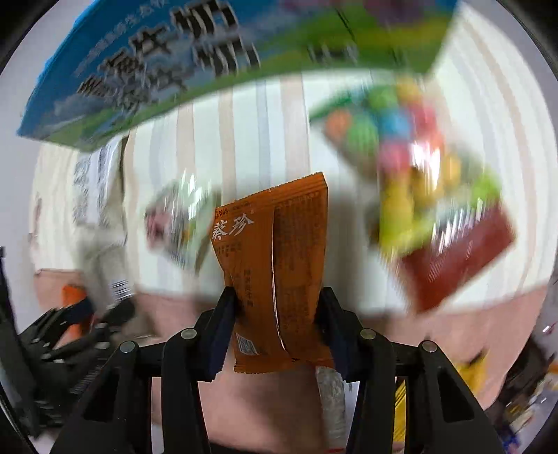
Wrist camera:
### In the actual world, the surface at <157, 116> is how far from the surface at <216, 147>?
6.9 centimeters

### If I'm looking through this camera, how far away is the surface at <265, 408>?
14.6 centimeters

### Please tell me the depth of the surface at <216, 147> as seen from the camera.
12.7 centimeters

### With the surface at <208, 71> as zero, what's the depth of the surface at <308, 375>?
3.5 centimeters

### From where this photo was taken, how far away is the surface at <218, 195>?
13.1 centimeters

### Say how far the surface at <129, 110> is from the surface at <218, 195>.
10.7 centimeters

### Please report the distance between the lens and the surface at <157, 116>.
13.1 centimeters

